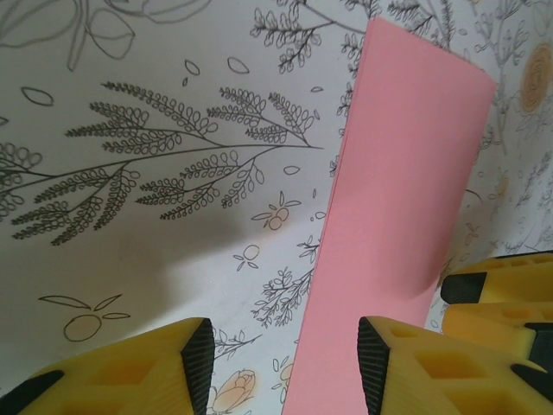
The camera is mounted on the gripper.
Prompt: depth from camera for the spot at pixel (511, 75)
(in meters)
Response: 0.182

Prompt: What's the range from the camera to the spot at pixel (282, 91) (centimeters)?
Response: 10.3

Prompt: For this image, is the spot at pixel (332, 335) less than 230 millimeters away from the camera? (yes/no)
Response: Yes.

